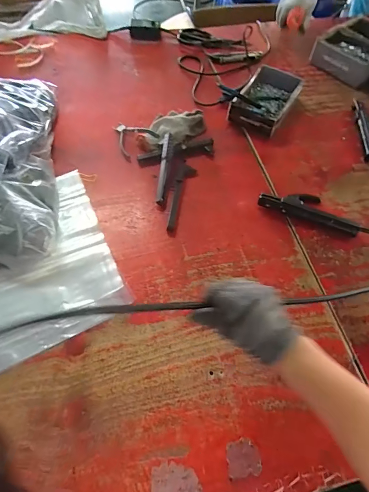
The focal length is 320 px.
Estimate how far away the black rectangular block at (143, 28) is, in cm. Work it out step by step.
Edges: (129, 29), (160, 29)
Actual span ≈ 9.7 cm
Span in the image = 160 − 129 = 31 px
Distance from the camera = focal length × actual span / span in the image = 320 × 9.7 / 31 = 100.1 cm
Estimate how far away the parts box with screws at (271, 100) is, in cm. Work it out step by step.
Edges: (283, 70), (245, 126)
Actual span ≈ 17.0 cm
Span in the image = √((283 − 245)² + (126 − 70)²) = 68 px
Distance from the camera = focal length × actual span / span in the image = 320 × 17.0 / 68 = 80.0 cm
